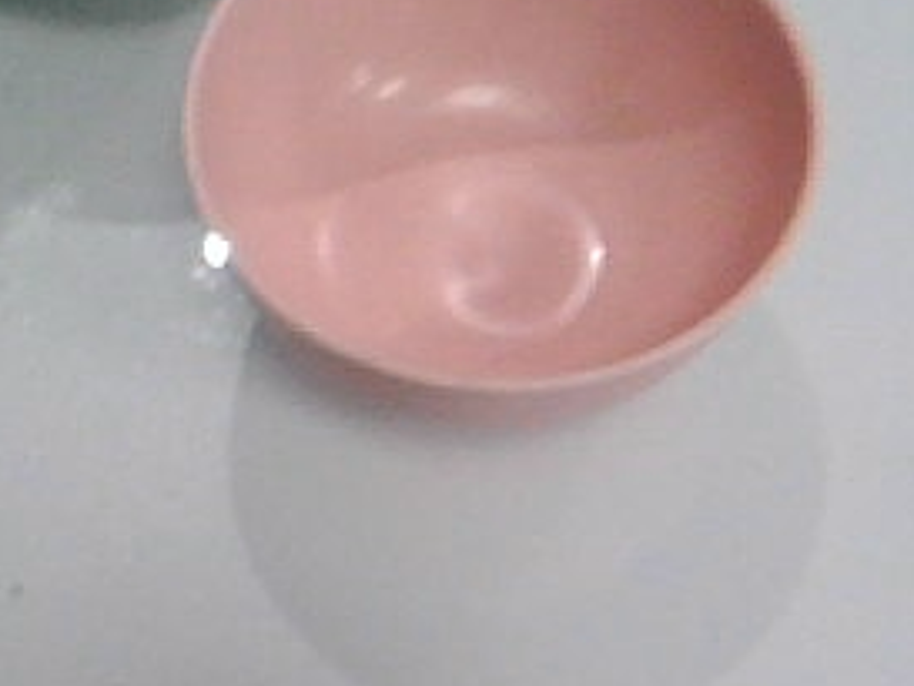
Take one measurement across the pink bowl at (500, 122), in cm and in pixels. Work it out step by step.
Real size ≈ 13.5 cm
Edge pixels: (189, 132), (811, 132)
Size in the image = 811 − 189 = 622 px
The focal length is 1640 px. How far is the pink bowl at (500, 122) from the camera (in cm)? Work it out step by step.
Distance from the camera = focal length × real size / size in the image = 1640 × 13.5 / 622 = 35.6 cm
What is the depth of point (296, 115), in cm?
38.3
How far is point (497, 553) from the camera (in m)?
0.369
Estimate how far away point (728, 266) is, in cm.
37.2
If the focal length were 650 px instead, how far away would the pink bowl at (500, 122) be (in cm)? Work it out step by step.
Distance from the camera = focal length × real size / size in the image = 650 × 13.5 / 622 = 14.1 cm
